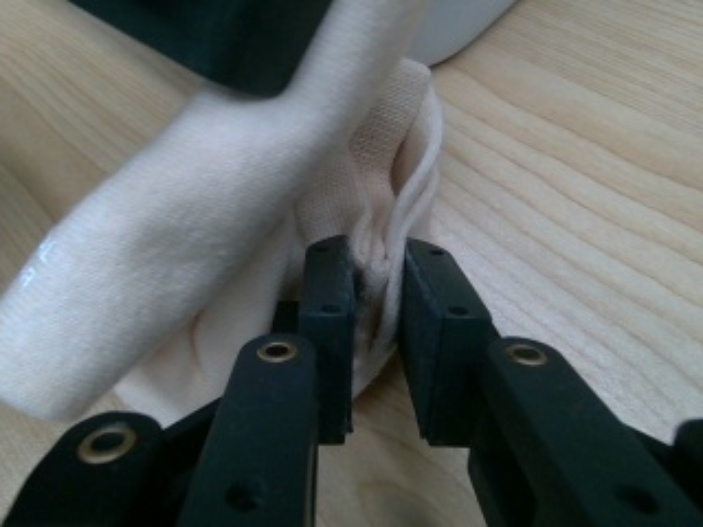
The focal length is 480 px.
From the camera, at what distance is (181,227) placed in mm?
58

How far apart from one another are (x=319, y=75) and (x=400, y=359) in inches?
2.12

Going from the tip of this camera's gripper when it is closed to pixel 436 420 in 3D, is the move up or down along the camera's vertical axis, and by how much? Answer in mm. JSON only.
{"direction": "down", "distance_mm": 18}

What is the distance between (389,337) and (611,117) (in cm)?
10.1

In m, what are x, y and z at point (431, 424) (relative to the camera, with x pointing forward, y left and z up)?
(0.076, -0.013, -0.026)

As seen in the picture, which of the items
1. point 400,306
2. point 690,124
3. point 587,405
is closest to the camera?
point 587,405

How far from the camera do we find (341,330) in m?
0.072

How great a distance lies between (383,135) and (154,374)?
0.065 m

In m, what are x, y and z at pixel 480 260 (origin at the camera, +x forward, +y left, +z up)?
(0.121, -0.032, 0.001)

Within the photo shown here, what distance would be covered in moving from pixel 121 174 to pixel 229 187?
16 mm

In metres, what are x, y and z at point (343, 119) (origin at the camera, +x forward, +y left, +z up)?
(0.070, 0.001, 0.021)

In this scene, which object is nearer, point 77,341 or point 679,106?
point 77,341

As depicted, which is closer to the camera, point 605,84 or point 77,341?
point 77,341

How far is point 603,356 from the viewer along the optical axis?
0.108 meters

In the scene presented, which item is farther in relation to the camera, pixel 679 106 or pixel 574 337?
pixel 679 106

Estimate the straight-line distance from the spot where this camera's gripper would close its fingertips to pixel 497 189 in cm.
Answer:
4.8

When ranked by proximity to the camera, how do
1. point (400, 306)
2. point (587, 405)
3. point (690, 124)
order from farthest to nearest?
point (690, 124)
point (400, 306)
point (587, 405)

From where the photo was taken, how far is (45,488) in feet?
0.157

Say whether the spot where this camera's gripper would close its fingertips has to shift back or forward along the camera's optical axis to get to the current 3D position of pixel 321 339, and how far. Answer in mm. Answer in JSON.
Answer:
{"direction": "back", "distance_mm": 41}

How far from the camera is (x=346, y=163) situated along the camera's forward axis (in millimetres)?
96

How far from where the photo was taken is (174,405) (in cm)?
9.1

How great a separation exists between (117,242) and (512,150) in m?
0.112

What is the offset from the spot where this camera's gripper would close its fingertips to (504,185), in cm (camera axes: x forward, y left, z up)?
(2.0, -3.7, 2.8)

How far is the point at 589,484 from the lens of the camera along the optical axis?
0.154 feet

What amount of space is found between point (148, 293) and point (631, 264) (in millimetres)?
111

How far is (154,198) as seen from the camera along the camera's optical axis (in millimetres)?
63

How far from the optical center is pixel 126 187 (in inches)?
2.51
